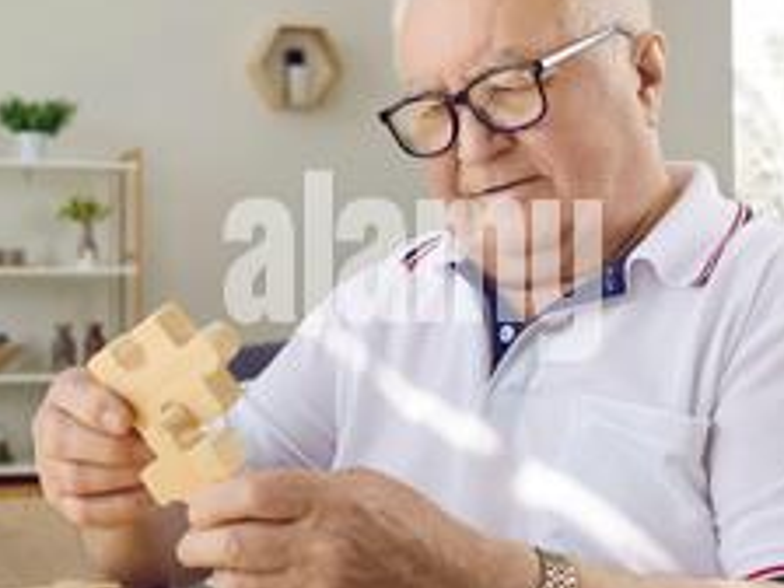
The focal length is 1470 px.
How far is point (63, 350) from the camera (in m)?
5.383
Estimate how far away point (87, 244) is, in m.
5.316
